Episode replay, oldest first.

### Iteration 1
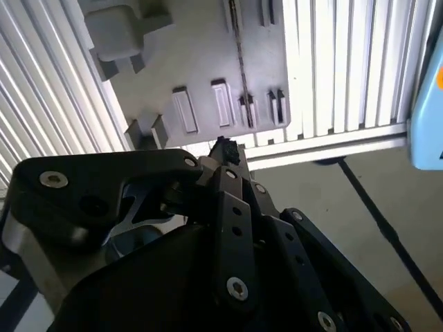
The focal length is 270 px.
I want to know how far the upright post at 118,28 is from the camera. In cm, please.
roughly 17.0 cm

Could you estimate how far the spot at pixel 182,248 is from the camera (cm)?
roughly 7.6 cm

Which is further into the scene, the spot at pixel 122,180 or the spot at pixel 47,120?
the spot at pixel 47,120


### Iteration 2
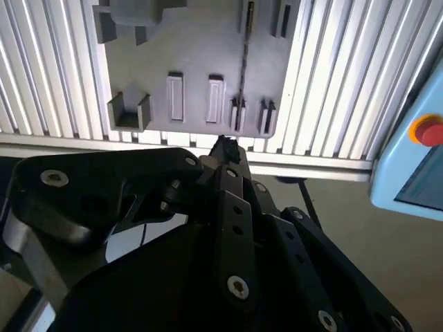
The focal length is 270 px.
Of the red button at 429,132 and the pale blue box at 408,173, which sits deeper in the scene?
the pale blue box

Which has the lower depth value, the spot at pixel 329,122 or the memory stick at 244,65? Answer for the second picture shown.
the memory stick at 244,65

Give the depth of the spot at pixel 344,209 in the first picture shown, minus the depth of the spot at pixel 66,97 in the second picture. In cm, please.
113.7 cm

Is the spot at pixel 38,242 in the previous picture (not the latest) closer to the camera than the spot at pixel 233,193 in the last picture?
yes

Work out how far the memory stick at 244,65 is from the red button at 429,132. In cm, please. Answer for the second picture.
roughly 22.1 cm

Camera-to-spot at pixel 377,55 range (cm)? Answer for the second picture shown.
roughly 30.8 cm

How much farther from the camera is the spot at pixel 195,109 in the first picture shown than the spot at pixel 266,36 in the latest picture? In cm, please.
4.5 cm

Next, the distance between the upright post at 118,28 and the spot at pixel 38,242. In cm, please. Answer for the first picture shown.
roughly 15.0 cm

